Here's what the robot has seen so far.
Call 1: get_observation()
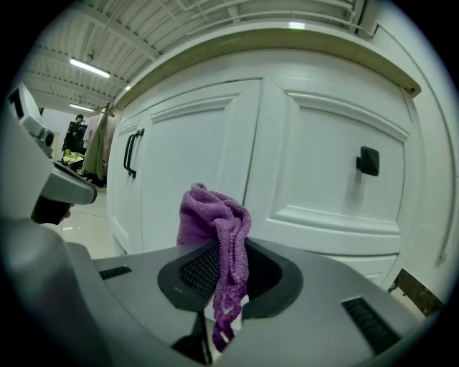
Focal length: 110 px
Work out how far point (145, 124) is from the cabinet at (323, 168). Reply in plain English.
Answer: The real-world distance between point (145, 124) and the cabinet at (323, 168) is approximately 356 millimetres.
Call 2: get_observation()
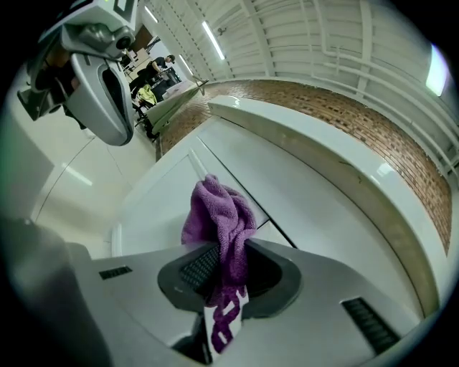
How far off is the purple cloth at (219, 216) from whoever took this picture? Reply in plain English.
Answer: Measured from the camera, the purple cloth at (219, 216) is 103 millimetres away.
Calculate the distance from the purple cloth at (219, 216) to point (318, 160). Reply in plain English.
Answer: The purple cloth at (219, 216) and point (318, 160) are 134 millimetres apart.
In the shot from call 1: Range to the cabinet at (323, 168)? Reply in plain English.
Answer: The z-distance from the camera to the cabinet at (323, 168) is 94 millimetres.
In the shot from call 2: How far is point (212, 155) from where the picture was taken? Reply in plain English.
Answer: The distance between the lens and point (212, 155) is 215 millimetres.
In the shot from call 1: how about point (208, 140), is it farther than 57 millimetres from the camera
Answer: yes
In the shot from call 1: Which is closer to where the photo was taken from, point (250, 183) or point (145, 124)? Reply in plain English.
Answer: Out of point (250, 183) and point (145, 124), closest to the camera is point (250, 183).
